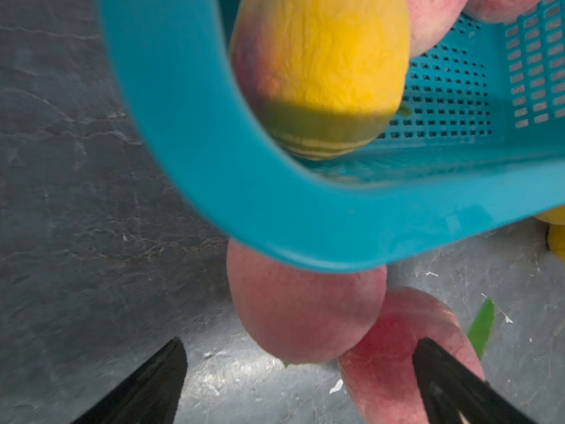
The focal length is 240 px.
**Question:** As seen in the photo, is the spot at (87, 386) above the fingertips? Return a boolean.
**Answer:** false

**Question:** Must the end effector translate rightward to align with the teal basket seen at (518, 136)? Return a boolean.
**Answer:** true

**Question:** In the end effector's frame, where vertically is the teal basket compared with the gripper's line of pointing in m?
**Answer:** 0.046 metres up

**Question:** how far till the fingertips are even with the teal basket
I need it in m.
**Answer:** 0.183 metres

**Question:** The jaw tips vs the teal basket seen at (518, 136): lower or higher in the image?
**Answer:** lower

